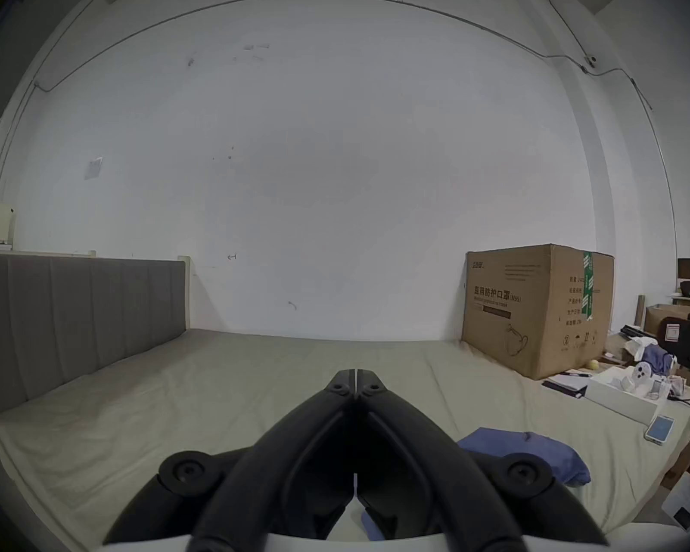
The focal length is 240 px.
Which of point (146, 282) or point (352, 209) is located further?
point (352, 209)

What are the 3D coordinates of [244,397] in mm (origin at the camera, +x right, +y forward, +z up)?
(-273, 576, -329)

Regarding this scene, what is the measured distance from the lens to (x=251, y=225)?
118.3cm

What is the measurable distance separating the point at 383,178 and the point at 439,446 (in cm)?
130.0

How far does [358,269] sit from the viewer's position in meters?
1.223

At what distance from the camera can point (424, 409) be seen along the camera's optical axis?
1.841 feet

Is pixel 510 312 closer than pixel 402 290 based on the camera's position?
Yes

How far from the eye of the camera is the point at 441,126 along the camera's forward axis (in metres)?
1.218

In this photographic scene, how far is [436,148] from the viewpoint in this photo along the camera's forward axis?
122.1 centimetres

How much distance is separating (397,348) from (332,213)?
735 millimetres

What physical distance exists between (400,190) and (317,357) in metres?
0.921

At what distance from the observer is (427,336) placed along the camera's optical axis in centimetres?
125.6

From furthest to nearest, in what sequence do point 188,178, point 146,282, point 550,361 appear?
point 188,178 → point 146,282 → point 550,361

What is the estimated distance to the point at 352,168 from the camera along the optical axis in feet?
3.946

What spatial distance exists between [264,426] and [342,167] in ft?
3.860

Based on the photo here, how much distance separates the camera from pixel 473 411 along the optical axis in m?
0.521

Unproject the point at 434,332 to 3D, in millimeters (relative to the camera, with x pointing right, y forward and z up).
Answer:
(488, 1258, -311)

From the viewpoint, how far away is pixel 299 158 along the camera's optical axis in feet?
3.887

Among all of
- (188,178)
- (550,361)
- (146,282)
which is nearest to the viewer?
(550,361)

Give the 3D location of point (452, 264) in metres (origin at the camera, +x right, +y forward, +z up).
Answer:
(0.584, 1.252, 0.062)

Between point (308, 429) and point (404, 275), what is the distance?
47.87 inches

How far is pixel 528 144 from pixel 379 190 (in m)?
1.233

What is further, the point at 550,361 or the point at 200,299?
the point at 200,299
